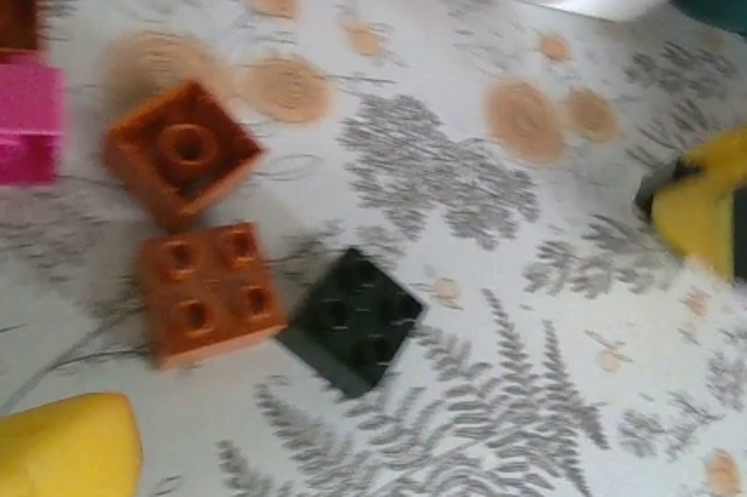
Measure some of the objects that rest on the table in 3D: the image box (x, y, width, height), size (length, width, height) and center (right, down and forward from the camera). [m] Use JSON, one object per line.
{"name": "black toy brick", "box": [278, 248, 146, 150], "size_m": [0.031, 0.031, 0.023], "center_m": [-0.008, 0.023, 0.207]}
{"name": "orange toy brick", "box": [104, 82, 160, 151], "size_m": [0.035, 0.034, 0.025], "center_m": [-0.056, -0.025, 0.202]}

